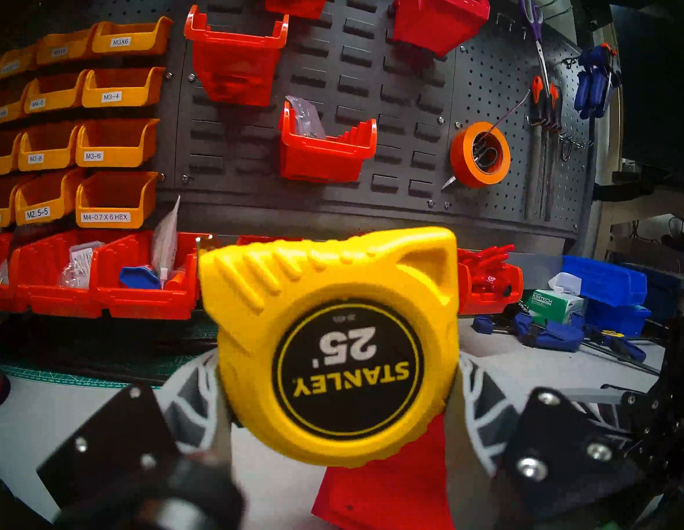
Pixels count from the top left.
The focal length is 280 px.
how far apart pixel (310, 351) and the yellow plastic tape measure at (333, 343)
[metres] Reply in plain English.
The real-world distance between pixel (310, 351) and the yellow plastic tape measure at (333, 343) is approximately 0.007 m.

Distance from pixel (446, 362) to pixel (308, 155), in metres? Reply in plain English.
In the real scene, pixel (308, 155) and pixel (446, 362) are separated by 0.272 m, point to point.

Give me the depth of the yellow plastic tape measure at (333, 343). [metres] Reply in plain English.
The camera sees the yellow plastic tape measure at (333, 343) at a depth of 0.079 m.

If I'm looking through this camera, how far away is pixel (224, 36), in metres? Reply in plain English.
In this image, the depth of pixel (224, 36) is roughly 0.245 m.

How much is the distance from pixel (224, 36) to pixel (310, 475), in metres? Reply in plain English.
Pixel (224, 36) and pixel (310, 475) are 0.412 m apart.

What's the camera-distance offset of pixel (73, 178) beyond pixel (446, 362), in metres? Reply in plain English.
Seen from the camera, pixel (73, 178) lies further off than pixel (446, 362) by about 0.225 m.

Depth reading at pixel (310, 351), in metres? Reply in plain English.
The photo places pixel (310, 351) at a depth of 0.079 m.

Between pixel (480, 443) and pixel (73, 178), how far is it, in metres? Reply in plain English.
The distance separating pixel (73, 178) and pixel (480, 443) is roughly 0.489 m.

